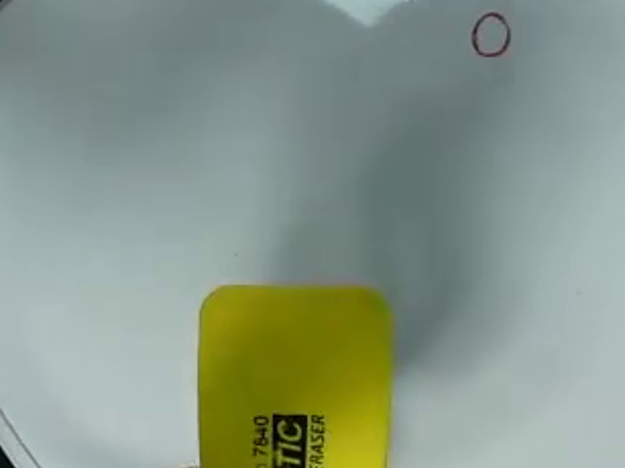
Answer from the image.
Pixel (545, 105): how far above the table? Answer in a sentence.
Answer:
Its height is 0.0 inches.
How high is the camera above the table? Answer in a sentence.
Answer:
It's 7.3 inches up.
